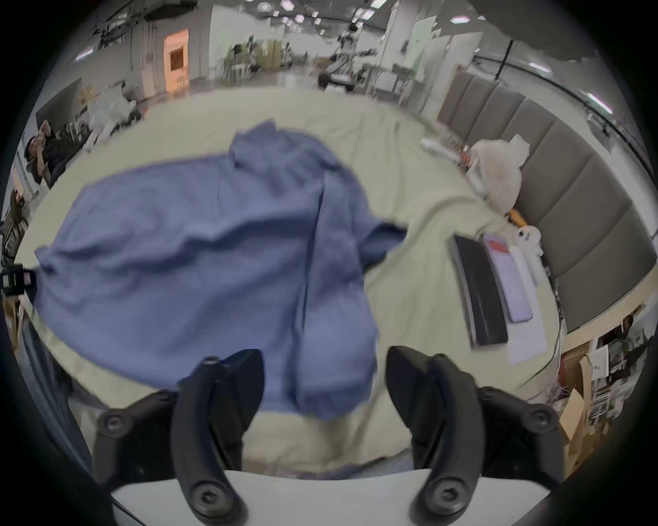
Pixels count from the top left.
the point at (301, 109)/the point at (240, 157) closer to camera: the point at (240, 157)
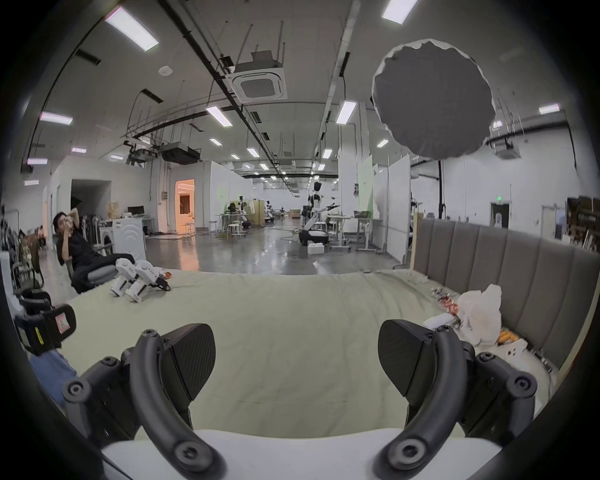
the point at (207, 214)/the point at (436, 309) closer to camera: the point at (436, 309)
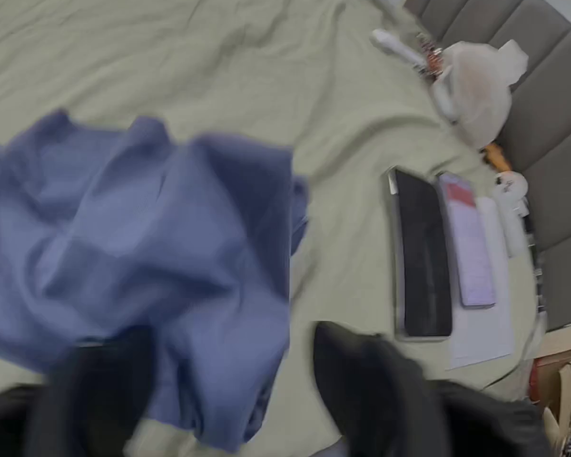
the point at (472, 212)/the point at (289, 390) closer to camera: the point at (289, 390)
